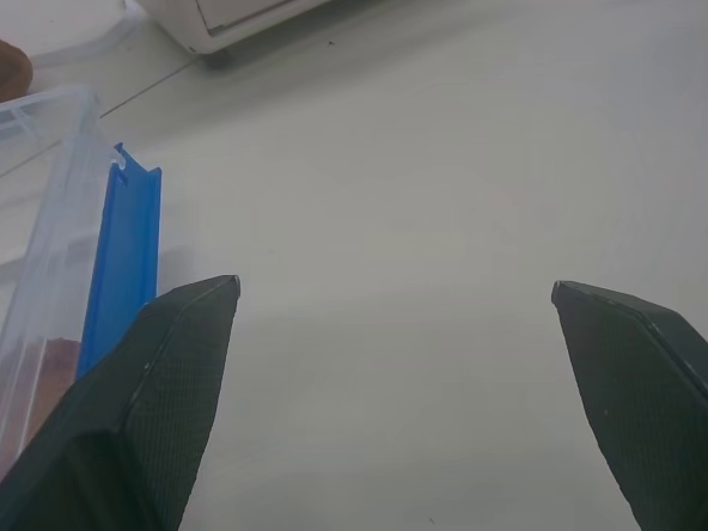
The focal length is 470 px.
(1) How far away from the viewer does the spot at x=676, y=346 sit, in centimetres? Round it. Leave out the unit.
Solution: 7
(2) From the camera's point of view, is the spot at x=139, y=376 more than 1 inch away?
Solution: yep
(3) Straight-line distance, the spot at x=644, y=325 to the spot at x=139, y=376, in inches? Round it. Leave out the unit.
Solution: 3
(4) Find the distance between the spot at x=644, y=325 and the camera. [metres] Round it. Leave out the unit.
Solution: 0.07
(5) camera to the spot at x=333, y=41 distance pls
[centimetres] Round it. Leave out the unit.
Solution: 31
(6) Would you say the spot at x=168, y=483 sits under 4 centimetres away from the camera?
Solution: nope
